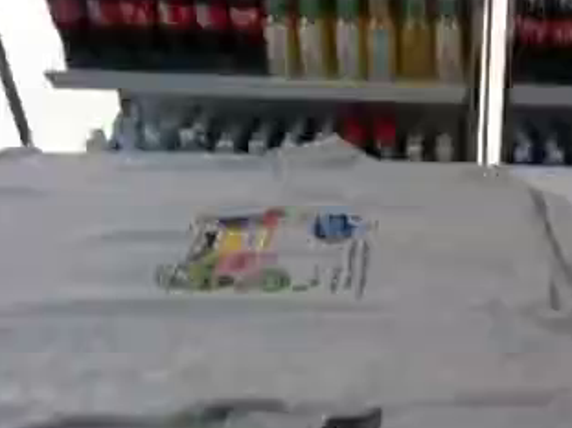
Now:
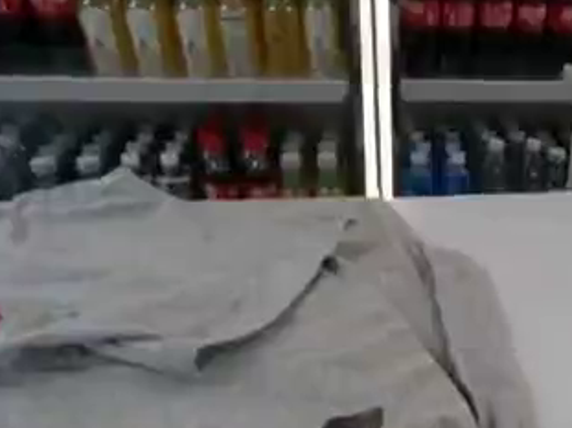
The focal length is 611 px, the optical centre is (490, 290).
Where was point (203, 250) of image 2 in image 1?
[390, 190]
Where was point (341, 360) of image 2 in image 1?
[484, 252]
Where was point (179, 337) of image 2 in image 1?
[386, 233]
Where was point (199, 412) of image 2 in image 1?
[406, 267]
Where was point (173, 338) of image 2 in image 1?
[384, 233]
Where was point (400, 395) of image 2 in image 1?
[521, 270]
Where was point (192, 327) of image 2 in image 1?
[392, 229]
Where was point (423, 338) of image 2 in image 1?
[535, 246]
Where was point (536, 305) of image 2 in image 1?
out of view
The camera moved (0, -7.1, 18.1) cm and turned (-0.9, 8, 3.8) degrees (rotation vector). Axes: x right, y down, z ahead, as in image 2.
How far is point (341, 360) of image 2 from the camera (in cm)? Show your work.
Same point in image 1: (484, 252)
Lens distortion: small
Corrected for the turn = (484, 252) rotated by (0.9, -8, -3.8) degrees = (395, 245)
Shift in y = 245 - 360 = -115 px
Pixels from centre = 245 - 290 = -45 px
Depth = (focal length * move down - pixels from centre * move ahead) / shift = (611 * (-7.1) - (-45) * 18.1) / (-115) = (-4338.1 - (-814.5)) / (-115) = -3523.6 / (-115) = 30.6 cm
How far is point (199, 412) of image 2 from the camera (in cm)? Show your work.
Same point in image 1: (406, 267)
Lens distortion: small
Corrected for the turn = (406, 267) rotated by (0.9, -8, -3.8) degrees = (315, 265)
Shift in y = 265 - 412 = -147 px
Pixels from centre = 265 - 290 = -25 px
Depth = (focal length * move down - pixels from centre * move ahead) / shift = (611 * (-7.1) - (-25) * 18.1) / (-147) = (-4338.1 - (-452.5)) / (-147) = -3885.6 / (-147) = 26.4 cm
